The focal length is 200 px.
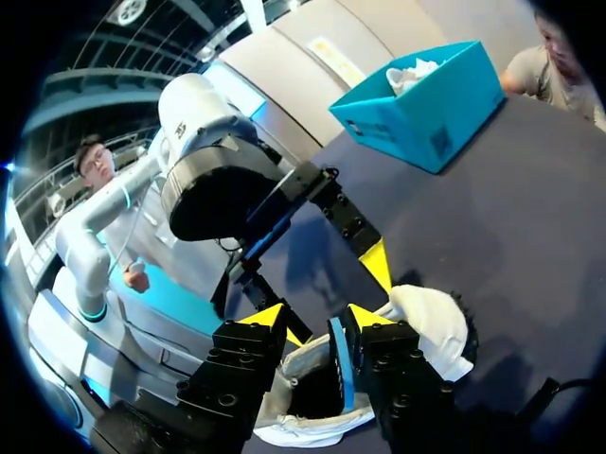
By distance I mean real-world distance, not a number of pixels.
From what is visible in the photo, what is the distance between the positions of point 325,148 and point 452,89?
2.002 feet

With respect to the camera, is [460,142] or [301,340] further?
[460,142]

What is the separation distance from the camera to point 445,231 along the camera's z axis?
0.215m

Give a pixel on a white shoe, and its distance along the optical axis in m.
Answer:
(428, 329), 0.079 m

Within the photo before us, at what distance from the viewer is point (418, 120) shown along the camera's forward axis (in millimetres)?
219

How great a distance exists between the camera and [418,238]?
9.53 inches

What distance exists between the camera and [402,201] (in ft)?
0.982

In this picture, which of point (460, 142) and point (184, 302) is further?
point (184, 302)

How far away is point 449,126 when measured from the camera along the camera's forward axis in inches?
8.94

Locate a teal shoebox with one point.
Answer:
(420,113)

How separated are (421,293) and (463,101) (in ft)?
1.070

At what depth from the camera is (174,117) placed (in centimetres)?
14.8

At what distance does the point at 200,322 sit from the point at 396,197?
2.626 metres

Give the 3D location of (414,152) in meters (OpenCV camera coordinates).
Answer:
(0.162, -0.133, 0.284)

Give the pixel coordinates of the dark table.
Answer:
(529, 236)

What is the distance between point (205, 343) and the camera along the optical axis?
1956mm

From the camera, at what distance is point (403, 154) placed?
33.1 centimetres

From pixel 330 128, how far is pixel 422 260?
1.843 m

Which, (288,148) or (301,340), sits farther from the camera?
(288,148)

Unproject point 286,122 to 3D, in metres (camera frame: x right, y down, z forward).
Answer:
(-0.271, -0.990, 1.584)
